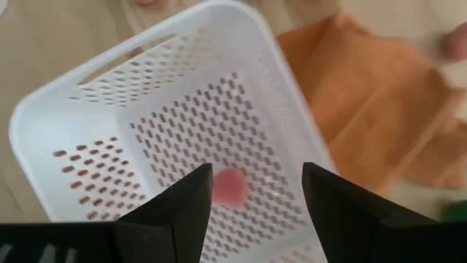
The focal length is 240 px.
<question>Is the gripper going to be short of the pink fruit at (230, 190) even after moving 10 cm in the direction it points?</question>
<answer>No.</answer>
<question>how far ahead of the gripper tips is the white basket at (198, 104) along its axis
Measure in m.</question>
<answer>0.104</answer>
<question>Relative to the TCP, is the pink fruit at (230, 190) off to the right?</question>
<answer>No.</answer>
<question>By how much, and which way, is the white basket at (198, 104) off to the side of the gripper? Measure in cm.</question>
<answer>4.5 left</answer>
